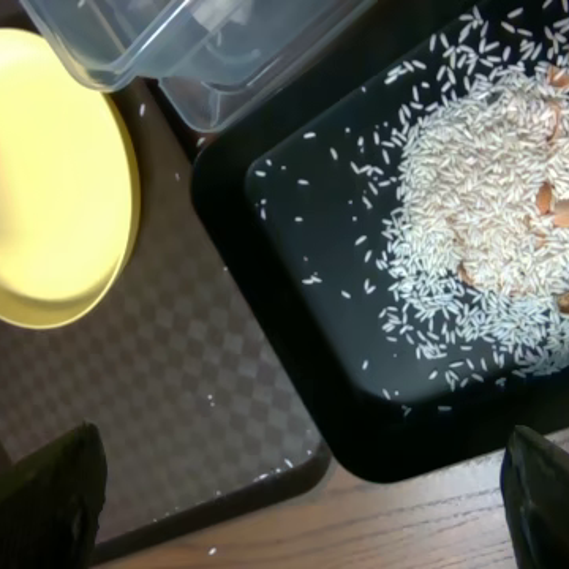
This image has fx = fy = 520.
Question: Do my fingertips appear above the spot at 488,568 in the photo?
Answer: Yes

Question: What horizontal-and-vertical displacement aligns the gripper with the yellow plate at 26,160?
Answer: Left 181 mm and up 5 mm

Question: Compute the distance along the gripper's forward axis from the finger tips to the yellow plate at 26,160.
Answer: 266 mm

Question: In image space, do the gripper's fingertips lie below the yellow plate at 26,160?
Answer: Yes

